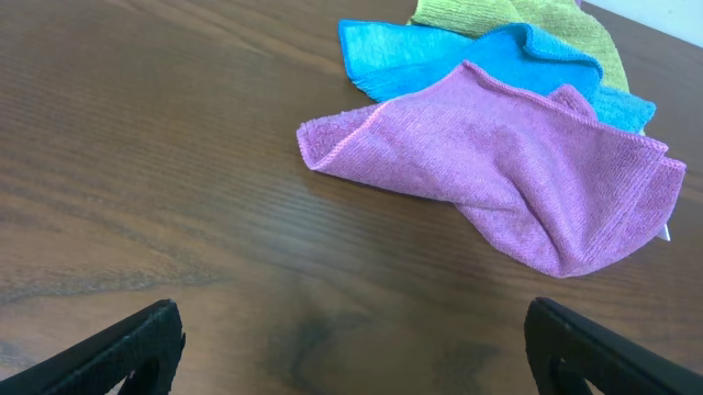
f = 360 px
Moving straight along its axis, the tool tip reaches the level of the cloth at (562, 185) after 145 mm.
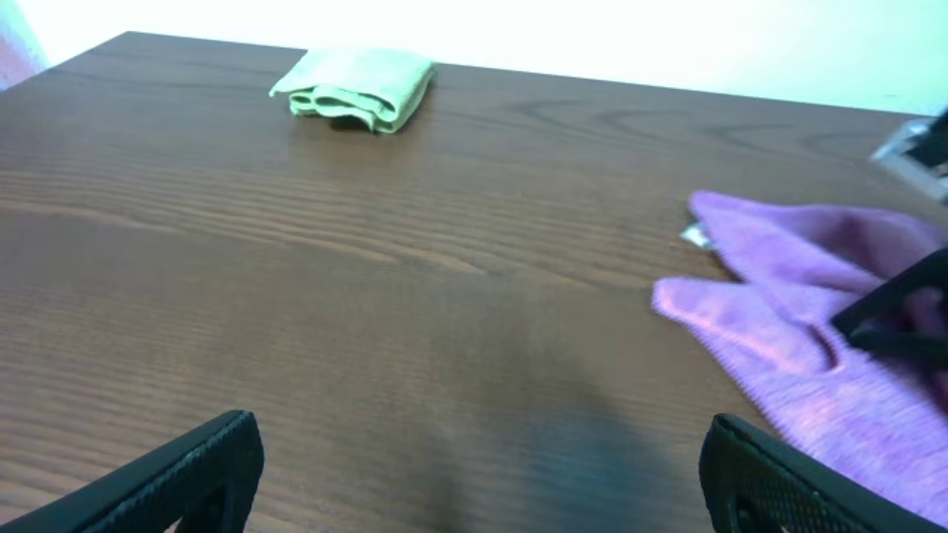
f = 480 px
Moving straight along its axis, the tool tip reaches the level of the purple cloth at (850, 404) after 123 mm.
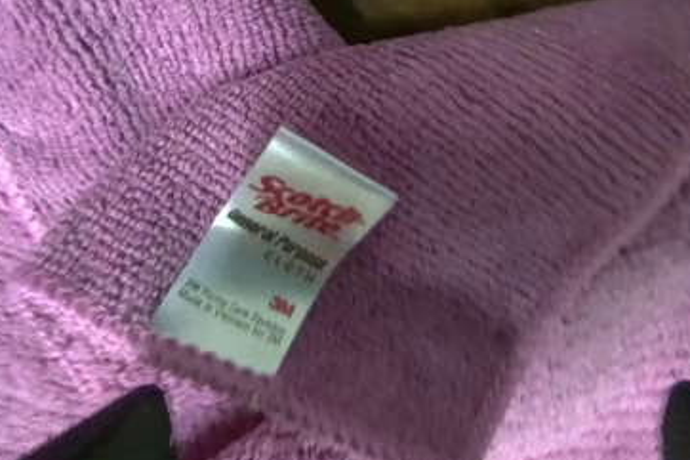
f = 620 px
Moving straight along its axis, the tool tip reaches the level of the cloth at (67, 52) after 36 mm.
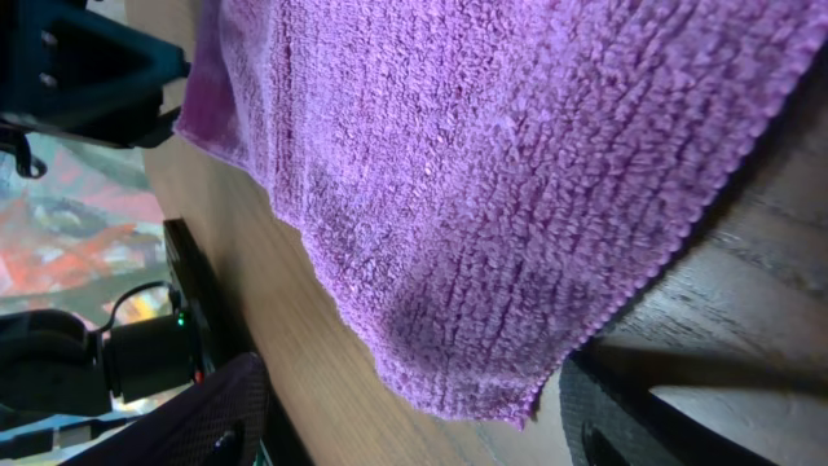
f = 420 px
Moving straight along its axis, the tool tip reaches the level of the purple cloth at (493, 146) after 25 mm.
